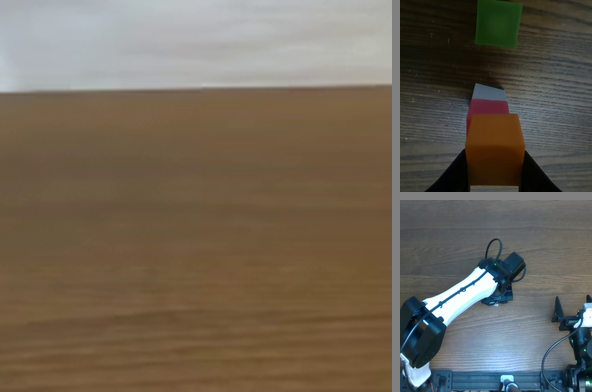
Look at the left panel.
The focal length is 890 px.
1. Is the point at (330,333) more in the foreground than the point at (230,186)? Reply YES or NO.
YES.
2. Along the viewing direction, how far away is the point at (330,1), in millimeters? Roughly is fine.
602 millimetres.
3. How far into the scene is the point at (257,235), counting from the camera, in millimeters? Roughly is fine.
470 millimetres.
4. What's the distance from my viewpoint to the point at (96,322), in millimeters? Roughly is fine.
414 millimetres.
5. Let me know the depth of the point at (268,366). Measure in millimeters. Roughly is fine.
380 millimetres.
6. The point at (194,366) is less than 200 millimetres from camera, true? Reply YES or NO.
NO.
